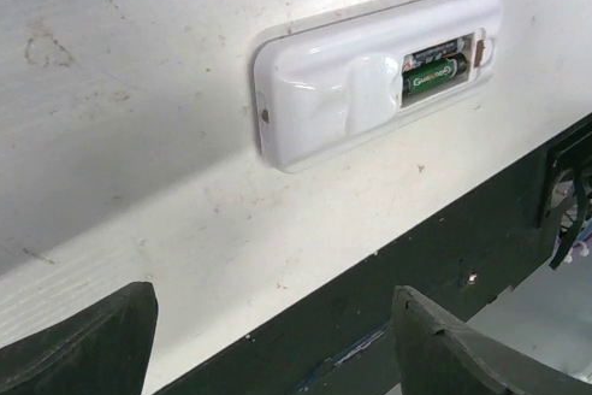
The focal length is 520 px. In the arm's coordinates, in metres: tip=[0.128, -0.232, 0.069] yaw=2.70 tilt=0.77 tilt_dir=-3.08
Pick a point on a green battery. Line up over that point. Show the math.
Green battery: at (430, 76)
Going straight down, the gripper lands at: (168, 212)
Gap right in the picture ≈ 0.118 m
Gap up in the picture ≈ 0.035 m
Picture right, in the arm's axes = (cos(yaw), sin(yaw)) = (cos(2.70), sin(2.70)) = (-0.904, 0.427)
Picture up, in the arm's axes = (-sin(yaw), cos(yaw)) = (-0.427, -0.904)
Move = gap right × picture right + gap up × picture up = 0.118 × (-0.904, 0.427) + 0.035 × (-0.427, -0.904) = (-0.122, 0.019) m
New position = tip + move = (0.128, -0.232) + (-0.122, 0.019) = (0.006, -0.213) m
Distance to move = √((-0.122)² + 0.019²) = 0.123 m
Lined up before moving (within 0.02 m)? 0.123 ≥ 0.02, so no
